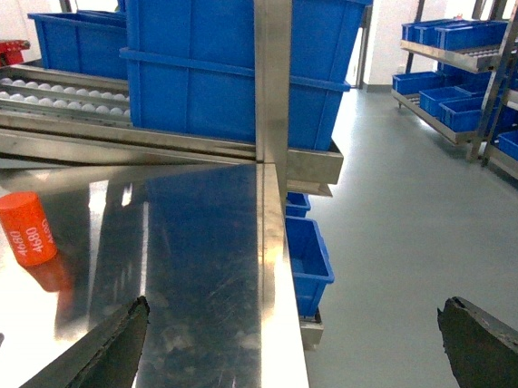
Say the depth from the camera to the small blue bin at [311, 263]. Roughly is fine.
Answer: 128 centimetres
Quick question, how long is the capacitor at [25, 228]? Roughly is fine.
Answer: 9 centimetres
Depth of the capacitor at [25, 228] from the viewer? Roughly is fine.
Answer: 43 centimetres
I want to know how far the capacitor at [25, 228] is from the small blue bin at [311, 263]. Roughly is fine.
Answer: 97 centimetres
